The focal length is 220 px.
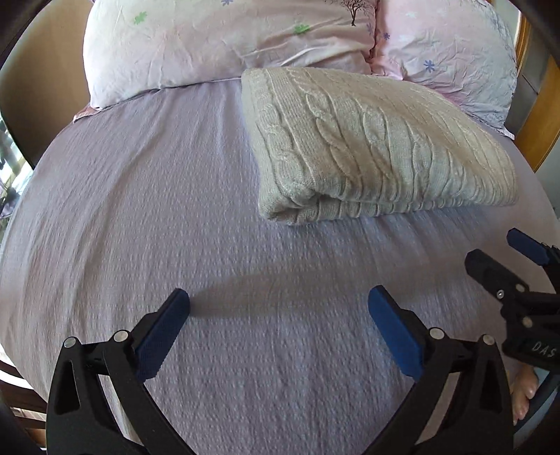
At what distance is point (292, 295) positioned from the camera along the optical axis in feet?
0.36

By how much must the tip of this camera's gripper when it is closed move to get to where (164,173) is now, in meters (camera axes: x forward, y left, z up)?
(0.023, 0.091, 0.079)

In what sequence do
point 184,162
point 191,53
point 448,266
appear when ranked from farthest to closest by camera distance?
1. point 191,53
2. point 184,162
3. point 448,266

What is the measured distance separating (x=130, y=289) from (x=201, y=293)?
0.156ft

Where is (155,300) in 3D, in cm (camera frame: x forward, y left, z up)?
(10.3, 6.9, -4.0)

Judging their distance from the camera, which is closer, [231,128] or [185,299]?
[185,299]

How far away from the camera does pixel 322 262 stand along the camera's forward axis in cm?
12.1

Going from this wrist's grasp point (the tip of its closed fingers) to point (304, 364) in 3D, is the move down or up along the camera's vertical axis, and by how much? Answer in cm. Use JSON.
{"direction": "down", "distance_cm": 3.2}

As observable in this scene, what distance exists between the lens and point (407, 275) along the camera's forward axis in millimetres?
117

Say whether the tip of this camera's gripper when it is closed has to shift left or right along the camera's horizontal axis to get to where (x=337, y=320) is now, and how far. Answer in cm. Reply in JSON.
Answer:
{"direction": "right", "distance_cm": 3.1}

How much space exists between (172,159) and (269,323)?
14.9 cm

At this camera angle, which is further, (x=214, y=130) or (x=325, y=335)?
(x=214, y=130)

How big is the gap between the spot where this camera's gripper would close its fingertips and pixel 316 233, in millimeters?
39

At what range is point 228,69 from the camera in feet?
0.76

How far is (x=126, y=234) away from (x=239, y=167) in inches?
3.81

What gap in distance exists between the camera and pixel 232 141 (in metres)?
0.17

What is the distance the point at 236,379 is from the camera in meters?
0.09

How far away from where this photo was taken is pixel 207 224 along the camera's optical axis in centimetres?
13.1

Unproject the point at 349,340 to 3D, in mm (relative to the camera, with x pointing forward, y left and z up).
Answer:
(97, -37, -58)

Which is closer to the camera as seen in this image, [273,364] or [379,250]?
[273,364]

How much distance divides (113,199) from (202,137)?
9.6cm

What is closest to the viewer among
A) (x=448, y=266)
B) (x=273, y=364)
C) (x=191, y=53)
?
(x=273, y=364)

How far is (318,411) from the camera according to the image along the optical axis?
0.08 metres

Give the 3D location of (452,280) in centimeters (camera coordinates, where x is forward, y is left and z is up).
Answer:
(11.4, -12.3, -3.7)

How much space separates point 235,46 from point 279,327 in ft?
1.03

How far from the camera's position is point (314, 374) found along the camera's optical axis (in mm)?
88
